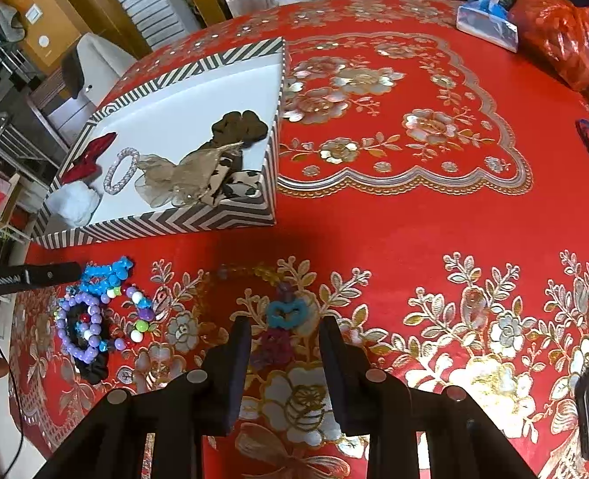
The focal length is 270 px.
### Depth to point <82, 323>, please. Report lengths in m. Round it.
0.16 m

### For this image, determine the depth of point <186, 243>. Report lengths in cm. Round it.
19 cm

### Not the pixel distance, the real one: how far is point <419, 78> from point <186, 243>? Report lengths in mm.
268 mm

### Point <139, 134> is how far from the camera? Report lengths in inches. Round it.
11 in

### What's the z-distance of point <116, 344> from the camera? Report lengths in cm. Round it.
16 cm

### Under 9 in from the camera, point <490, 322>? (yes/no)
yes

